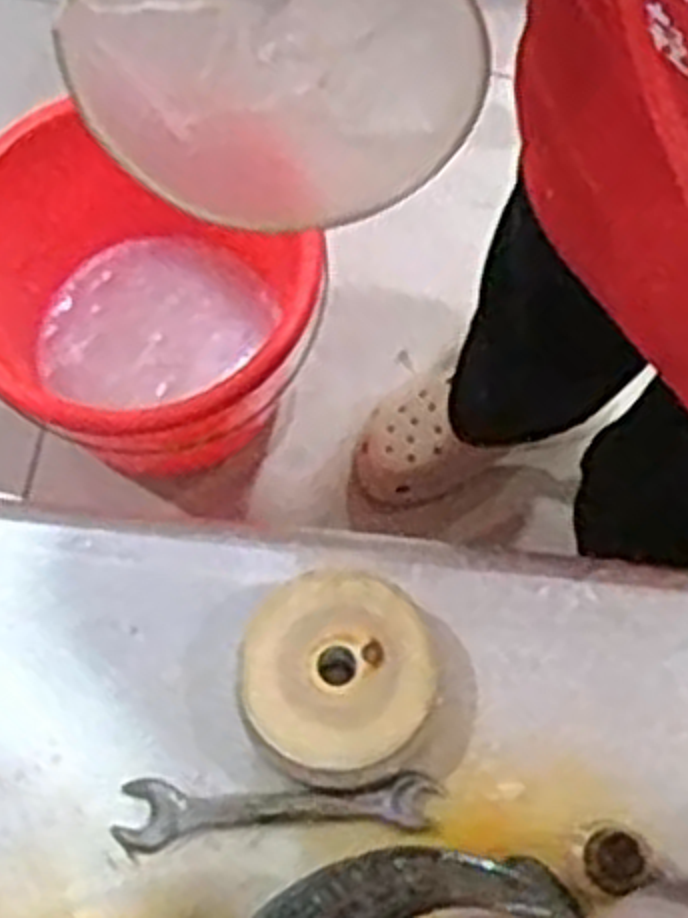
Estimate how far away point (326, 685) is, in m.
0.677
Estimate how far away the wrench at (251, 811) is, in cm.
67.4
